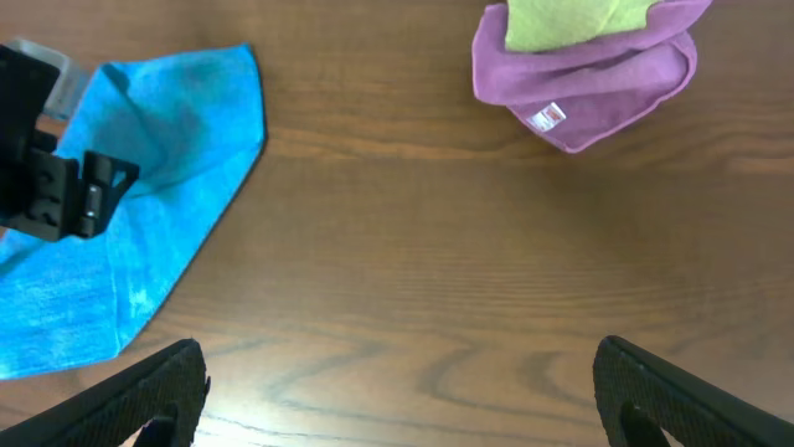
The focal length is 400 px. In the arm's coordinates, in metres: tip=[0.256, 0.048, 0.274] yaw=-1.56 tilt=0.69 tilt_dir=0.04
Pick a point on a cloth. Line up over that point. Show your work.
Cloth: pixel (150, 262)
Going straight down, the gripper lands at: (401, 341)
Offset right in the image: about -0.241 m
Offset up in the image: about 0.070 m
Image right, in the arm's axes = (cos(yaw), sin(yaw)) = (cos(-1.56), sin(-1.56)) = (0.011, -1.000)
Image up, in the arm's axes = (-sin(yaw), cos(yaw)) = (1.000, 0.011)
Move = offset right * image right + offset up * image up = -0.241 * (0.011, -1.000) + 0.070 * (1.000, 0.011) = (0.067, 0.242) m
Goal = tip + move = (0.256, 0.048) + (0.067, 0.242) = (0.323, 0.290) m
Length of the move = sqrt(0.067^2 + 0.242^2) = 0.251 m
Lined up already (within 0.02 m)? 0.251 >= 0.02, so no
